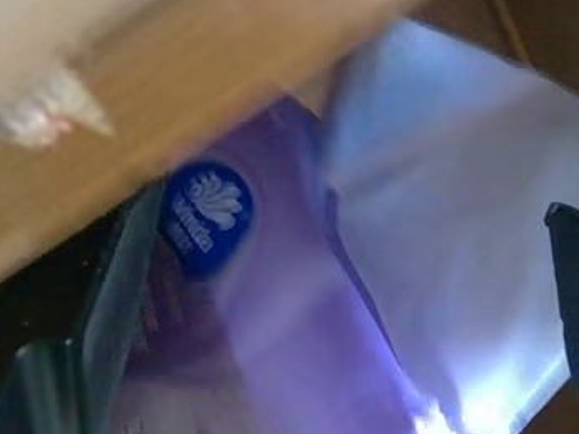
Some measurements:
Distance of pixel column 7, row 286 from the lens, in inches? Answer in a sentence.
I'd estimate 3.1 inches.

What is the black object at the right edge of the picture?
It looks like one of the gripper's fingers.

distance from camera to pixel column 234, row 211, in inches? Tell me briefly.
Around 5.0 inches.

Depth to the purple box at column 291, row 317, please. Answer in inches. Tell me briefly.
Somewhere near 4.5 inches.

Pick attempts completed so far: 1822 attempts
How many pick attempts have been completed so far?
1822 attempts have been completed so far.

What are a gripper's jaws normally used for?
They are normally used for grasping and holding objects.

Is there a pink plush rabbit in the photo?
No, there is no pink plush rabbit in view.

